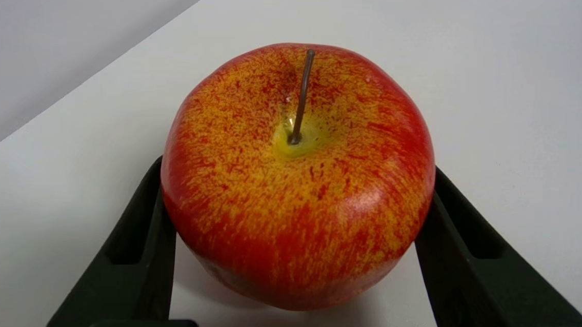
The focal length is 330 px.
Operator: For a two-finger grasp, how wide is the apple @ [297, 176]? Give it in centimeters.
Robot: approximately 6.6 cm
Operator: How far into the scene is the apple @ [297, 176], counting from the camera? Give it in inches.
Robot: approximately 2.9 in
